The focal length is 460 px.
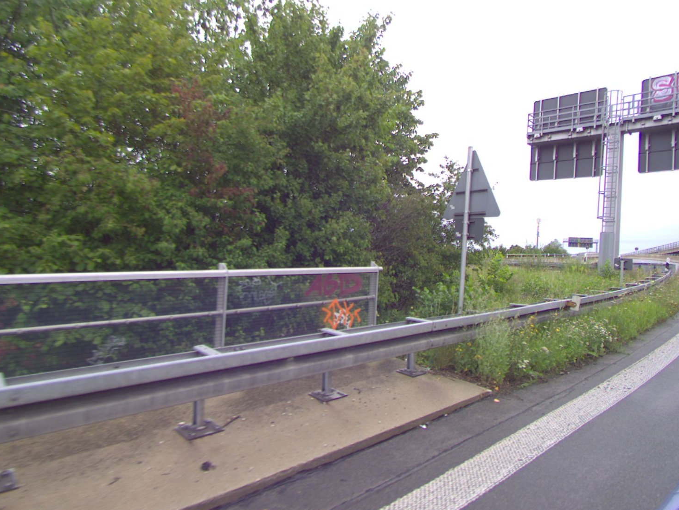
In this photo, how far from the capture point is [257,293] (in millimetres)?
6435

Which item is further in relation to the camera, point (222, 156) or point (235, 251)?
point (235, 251)

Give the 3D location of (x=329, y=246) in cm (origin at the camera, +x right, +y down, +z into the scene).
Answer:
(-15, -12, 686)

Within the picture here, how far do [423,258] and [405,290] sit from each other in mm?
694

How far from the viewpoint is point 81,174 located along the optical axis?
4235 millimetres

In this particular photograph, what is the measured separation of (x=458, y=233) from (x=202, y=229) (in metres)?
4.07

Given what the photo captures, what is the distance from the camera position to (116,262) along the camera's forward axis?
5089mm

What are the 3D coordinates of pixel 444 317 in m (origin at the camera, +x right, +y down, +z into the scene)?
(1.69, 0.96, 7.51)

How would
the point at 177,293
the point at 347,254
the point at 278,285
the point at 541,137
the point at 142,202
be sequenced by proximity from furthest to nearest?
the point at 541,137 → the point at 347,254 → the point at 278,285 → the point at 177,293 → the point at 142,202

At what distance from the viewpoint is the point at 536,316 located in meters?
6.80

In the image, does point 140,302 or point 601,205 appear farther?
point 601,205

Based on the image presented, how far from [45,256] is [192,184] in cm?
200

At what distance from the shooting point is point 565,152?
960 inches

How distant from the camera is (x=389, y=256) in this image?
8.93 m

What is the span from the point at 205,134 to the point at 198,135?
17 cm

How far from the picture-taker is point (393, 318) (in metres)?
8.19

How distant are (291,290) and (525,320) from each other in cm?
327

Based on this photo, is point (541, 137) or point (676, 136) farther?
point (541, 137)

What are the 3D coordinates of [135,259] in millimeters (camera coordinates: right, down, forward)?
(-2262, 49, 5056)

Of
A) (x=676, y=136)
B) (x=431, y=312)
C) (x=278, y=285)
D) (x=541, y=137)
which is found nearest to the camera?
(x=278, y=285)

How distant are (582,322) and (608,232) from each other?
16348mm

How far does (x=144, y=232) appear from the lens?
5695 mm

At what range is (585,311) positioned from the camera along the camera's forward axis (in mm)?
7972
